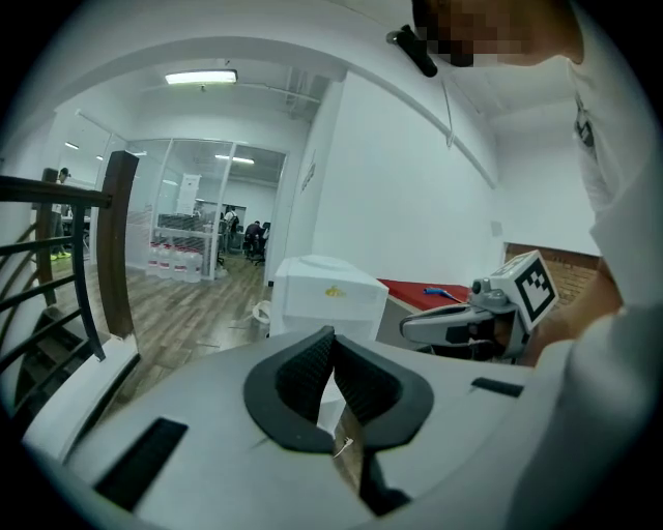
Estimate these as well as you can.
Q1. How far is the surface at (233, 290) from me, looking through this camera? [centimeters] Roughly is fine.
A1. About 204 centimeters.

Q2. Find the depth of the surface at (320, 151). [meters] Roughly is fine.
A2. Close to 0.93 meters.

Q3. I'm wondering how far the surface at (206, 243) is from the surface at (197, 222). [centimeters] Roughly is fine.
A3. Just about 39 centimeters.

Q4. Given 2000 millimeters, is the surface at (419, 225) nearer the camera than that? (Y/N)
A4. Y

